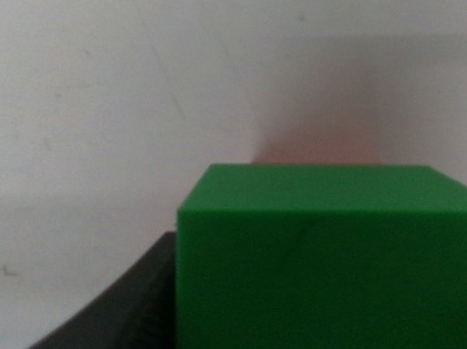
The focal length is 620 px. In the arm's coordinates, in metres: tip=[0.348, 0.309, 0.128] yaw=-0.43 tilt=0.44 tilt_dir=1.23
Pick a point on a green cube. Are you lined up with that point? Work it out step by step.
Green cube: pixel (343, 273)
Going straight down, the gripper lands at: (327, 285)
Gap right in the picture ~ 0.002 m
Gap up in the picture ~ 0.004 m
Picture right, in the arm's axes = (cos(yaw), sin(yaw)) = (cos(-0.43), sin(-0.43)) = (0.909, -0.417)
Picture up, in the arm's axes = (-sin(yaw), cos(yaw)) = (0.417, 0.909)
Move = gap right * picture right + gap up * picture up = 0.002 * (0.909, -0.417) + 0.004 * (0.417, 0.909) = (0.003, 0.003) m
Goal = tip + move = (0.348, 0.309) + (0.003, 0.003) = (0.351, 0.312) m
Distance to move = sqrt(0.003**2 + 0.003**2) = 0.004 m
Lined up (within 0.02 m)? 0.004 < 0.02, so yes
